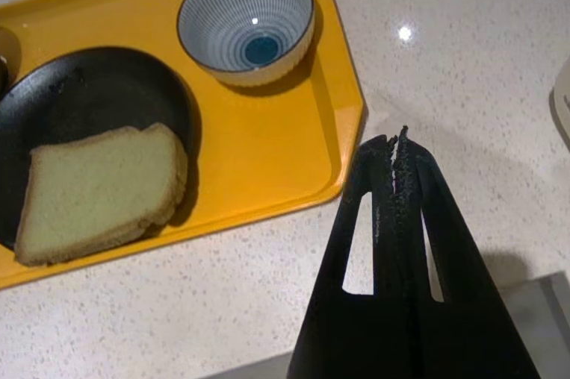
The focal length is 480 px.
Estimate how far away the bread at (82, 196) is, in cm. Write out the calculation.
Physical size ≈ 13.3 cm
Opposite edges: (22, 210), (187, 172)
Apparent size = √((187 - 22)² + (210 - 172)²) = 169 px
Distance = focal length · physical size / apparent size = 480 · 13.3 / 169 = 37.8 cm
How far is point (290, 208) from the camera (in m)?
0.379
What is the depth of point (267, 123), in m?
0.424
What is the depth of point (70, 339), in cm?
36.9
